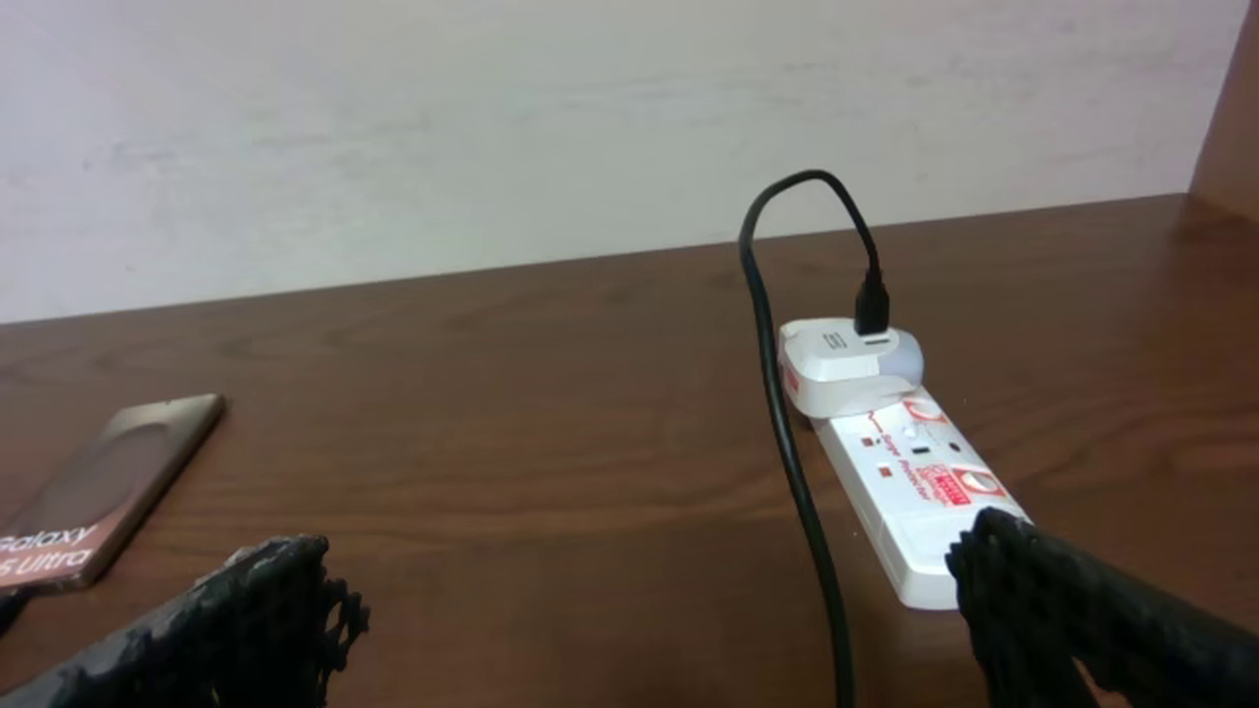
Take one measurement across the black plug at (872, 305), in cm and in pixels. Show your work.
Actual size: about 3.4 cm
Endpoints: (872, 270), (872, 333)
Size in the image = 333 - 270 = 63 px
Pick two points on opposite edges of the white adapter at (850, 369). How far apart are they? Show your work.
Actual size: about 5.2 cm
Endpoints: (850, 319), (850, 413)
Size in the image = 413 - 319 = 94 px
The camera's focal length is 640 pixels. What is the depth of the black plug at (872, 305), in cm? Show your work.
Depth = focal length * actual size / size in the image = 640 * 3.4 / 63 = 34.5 cm
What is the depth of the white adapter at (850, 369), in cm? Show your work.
Depth = focal length * actual size / size in the image = 640 * 5.2 / 94 = 35.4 cm
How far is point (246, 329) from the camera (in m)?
0.562
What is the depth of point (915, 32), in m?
0.528
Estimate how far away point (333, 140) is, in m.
0.554
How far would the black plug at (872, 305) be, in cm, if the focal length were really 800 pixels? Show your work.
Depth = focal length * actual size / size in the image = 800 * 3.4 / 63 = 43.2 cm
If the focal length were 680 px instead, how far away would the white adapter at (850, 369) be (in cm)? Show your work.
Depth = focal length * actual size / size in the image = 680 * 5.2 / 94 = 37.6 cm
